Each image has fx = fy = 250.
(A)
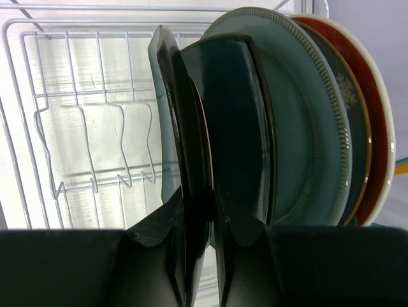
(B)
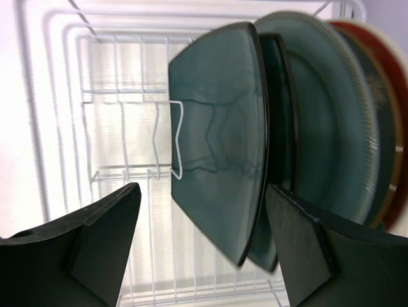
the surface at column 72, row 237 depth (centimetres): 7.4
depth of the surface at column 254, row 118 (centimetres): 16.0
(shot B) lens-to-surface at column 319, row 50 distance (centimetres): 16.4
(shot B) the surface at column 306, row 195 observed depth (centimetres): 18.3
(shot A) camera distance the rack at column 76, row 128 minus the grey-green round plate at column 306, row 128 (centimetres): 14.0
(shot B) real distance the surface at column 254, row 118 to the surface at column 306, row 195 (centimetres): 7.1
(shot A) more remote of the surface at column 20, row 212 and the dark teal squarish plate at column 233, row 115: surface at column 20, row 212
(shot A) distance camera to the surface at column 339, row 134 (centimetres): 14.2
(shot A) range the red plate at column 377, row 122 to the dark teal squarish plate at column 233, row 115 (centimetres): 8.7
